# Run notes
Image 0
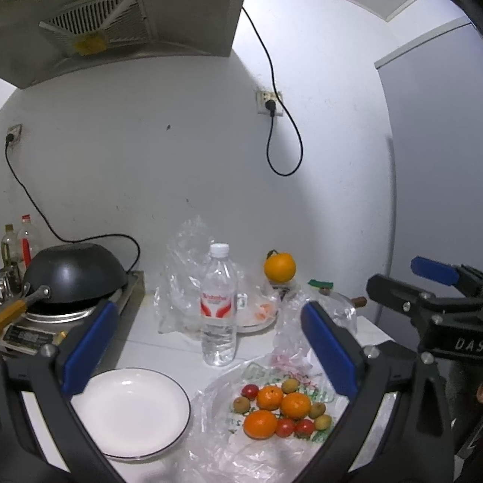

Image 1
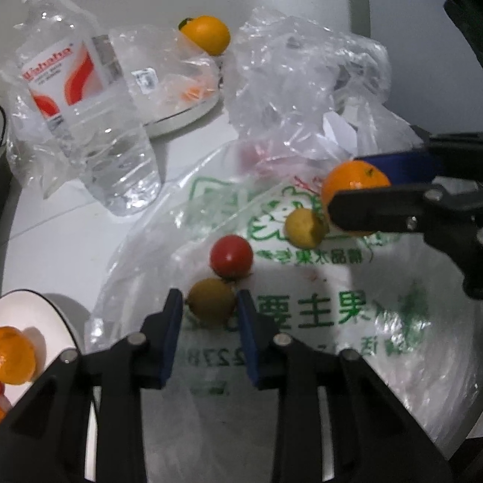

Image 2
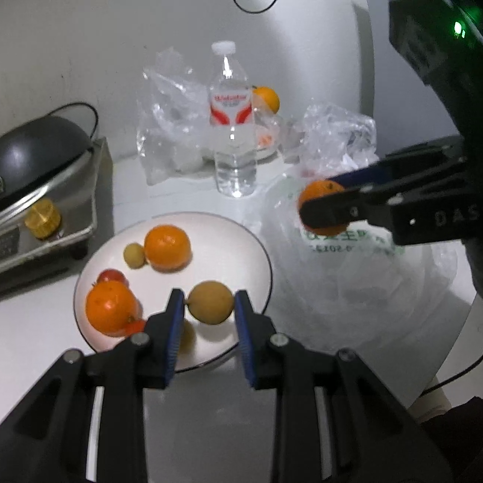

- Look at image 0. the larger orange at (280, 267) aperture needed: 97 mm
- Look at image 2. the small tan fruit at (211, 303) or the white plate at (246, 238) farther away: The white plate
